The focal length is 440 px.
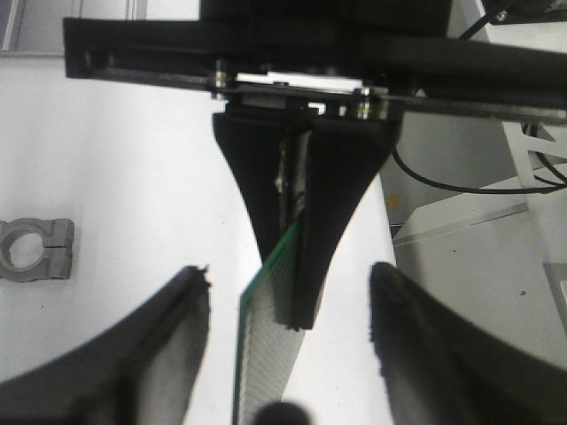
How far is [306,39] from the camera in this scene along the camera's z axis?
0.107m

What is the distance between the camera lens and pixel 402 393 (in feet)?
0.302

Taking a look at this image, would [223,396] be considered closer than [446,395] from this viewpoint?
No

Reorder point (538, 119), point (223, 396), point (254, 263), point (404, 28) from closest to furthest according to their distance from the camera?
point (404, 28)
point (538, 119)
point (223, 396)
point (254, 263)

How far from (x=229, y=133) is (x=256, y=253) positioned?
0.165 m

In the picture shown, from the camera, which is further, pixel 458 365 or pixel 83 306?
pixel 83 306

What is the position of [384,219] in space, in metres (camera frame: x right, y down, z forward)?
(0.073, 0.018, 0.316)

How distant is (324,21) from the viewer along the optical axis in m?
0.104

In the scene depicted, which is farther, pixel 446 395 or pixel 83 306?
pixel 83 306

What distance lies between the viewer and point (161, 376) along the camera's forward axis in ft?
0.261

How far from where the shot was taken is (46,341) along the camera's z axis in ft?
0.845

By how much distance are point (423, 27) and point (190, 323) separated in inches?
3.53

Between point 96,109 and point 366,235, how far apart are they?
8.42 inches

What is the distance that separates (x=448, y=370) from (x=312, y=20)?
8.0 centimetres

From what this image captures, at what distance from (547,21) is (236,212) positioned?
34.6cm

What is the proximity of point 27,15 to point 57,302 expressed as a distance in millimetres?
225

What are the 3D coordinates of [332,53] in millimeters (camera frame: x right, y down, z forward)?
(12, -35, 109)

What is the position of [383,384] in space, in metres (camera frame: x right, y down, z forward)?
(0.062, 0.119, 0.277)

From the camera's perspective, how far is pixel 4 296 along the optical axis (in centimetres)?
26.2

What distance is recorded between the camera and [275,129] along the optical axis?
0.134 meters

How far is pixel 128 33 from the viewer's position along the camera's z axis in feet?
0.398

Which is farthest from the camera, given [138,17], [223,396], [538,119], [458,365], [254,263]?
[138,17]

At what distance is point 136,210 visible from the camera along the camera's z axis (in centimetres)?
29.3
